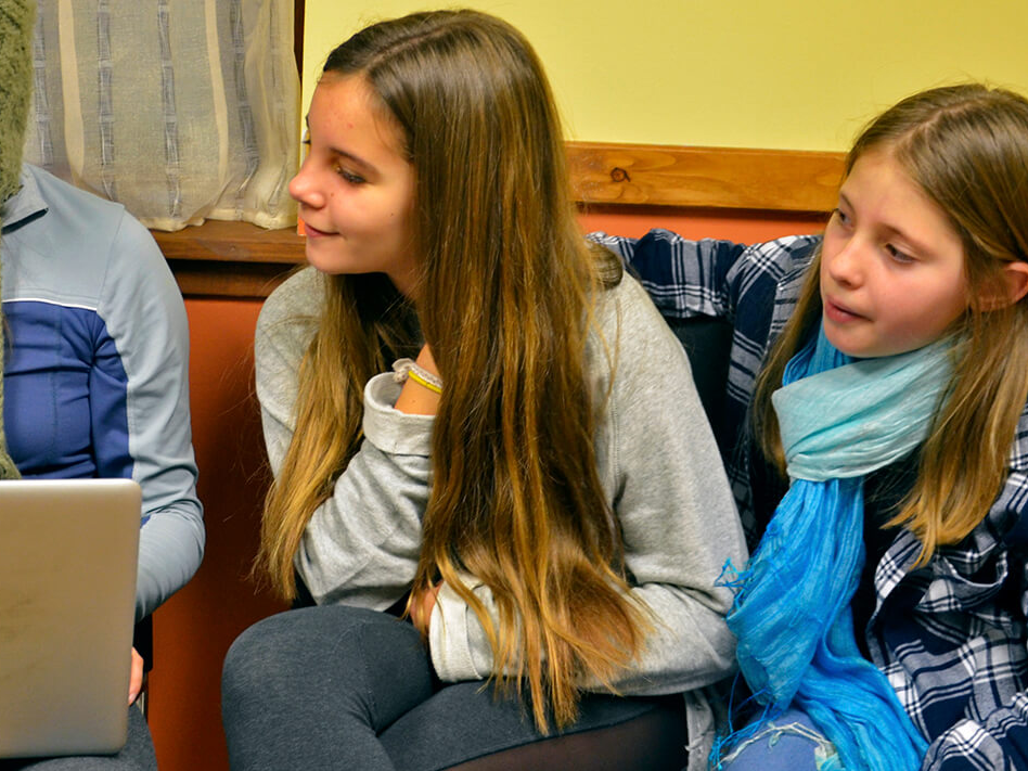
the gray sweatshirt at 630,470 breadth: 0.44 m
measured distance the gray sweatshirt at 630,470 to the black chair back at 707,365: 0.24 m
